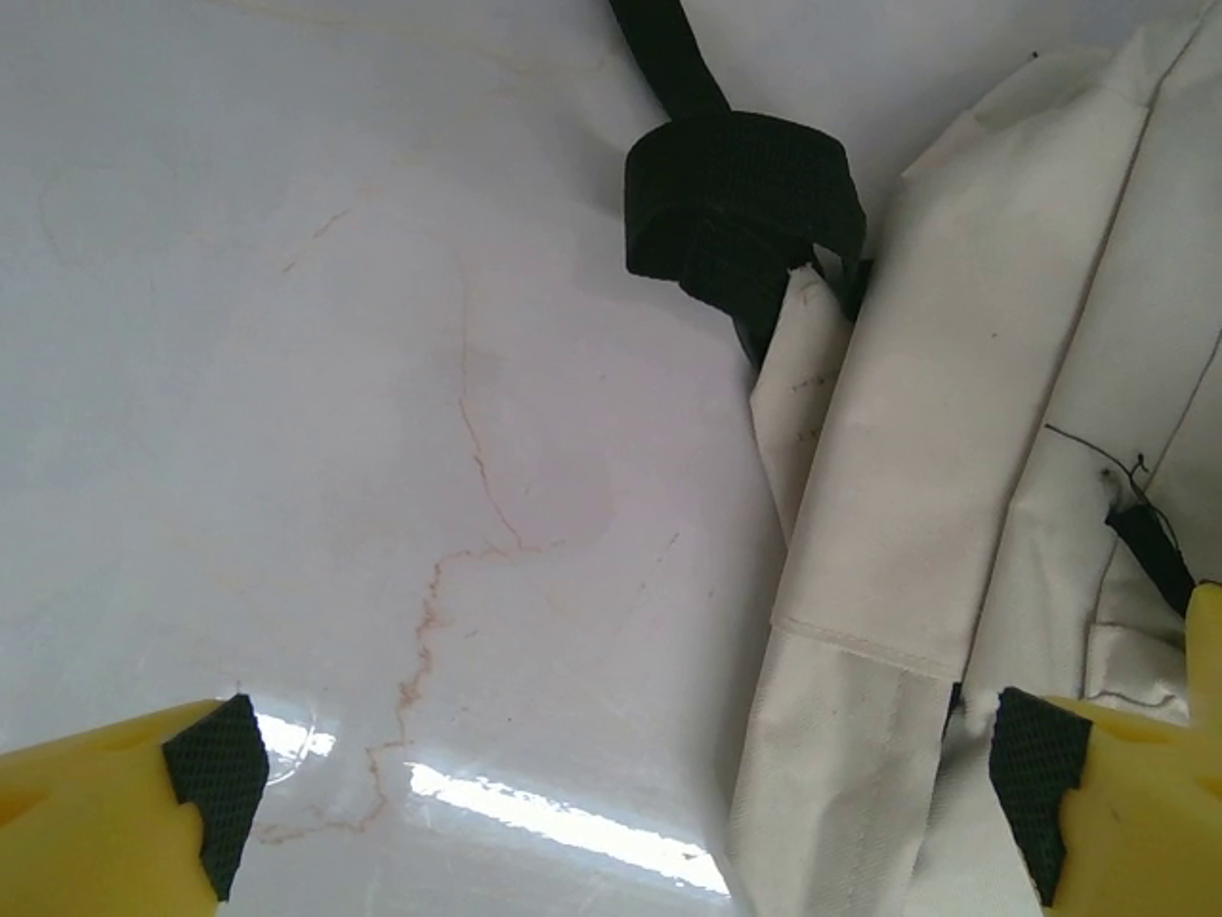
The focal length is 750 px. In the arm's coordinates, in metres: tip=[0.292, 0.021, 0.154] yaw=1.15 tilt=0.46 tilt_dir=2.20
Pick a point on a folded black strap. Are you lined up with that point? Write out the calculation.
Folded black strap: pixel (736, 191)
Going straight down, the gripper lands at: (516, 550)
Gap right in the image ≈ 0.048 m
Gap up in the image ≈ 0.092 m
Image right, in the arm's axes = (cos(yaw), sin(yaw)) = (cos(1.15), sin(1.15)) = (0.408, 0.913)
Image up, in the arm's axes = (-sin(yaw), cos(yaw)) = (-0.913, 0.408)
Move = gap right × image right + gap up × image up = 0.048 × (0.408, 0.913) + 0.092 × (-0.913, 0.408) = (-0.064, 0.081) m
New position = tip + move = (0.292, 0.021) + (-0.064, 0.081) = (0.228, 0.102) m
Distance to move = √((-0.064)² + 0.081²) = 0.103 m
Lined up (within 0.02 m)? 0.103 ≥ 0.02, so no
